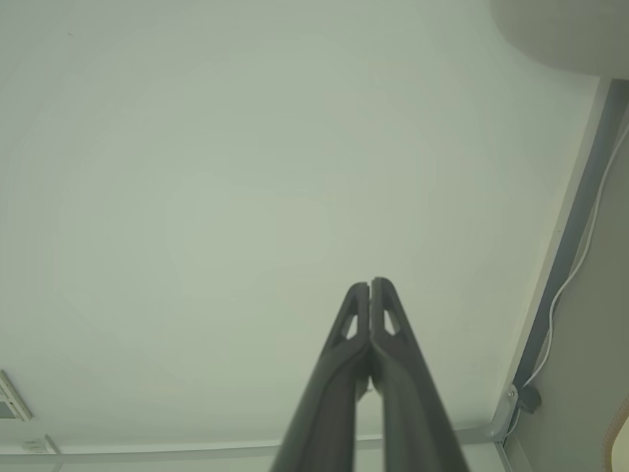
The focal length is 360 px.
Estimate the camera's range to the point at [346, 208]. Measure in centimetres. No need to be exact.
Close to 68 centimetres.
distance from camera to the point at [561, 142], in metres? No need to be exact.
0.61 metres.
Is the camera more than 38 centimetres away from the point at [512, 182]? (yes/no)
yes
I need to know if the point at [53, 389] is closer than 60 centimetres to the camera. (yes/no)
no
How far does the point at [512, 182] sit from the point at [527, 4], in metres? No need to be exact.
About 0.40 metres.
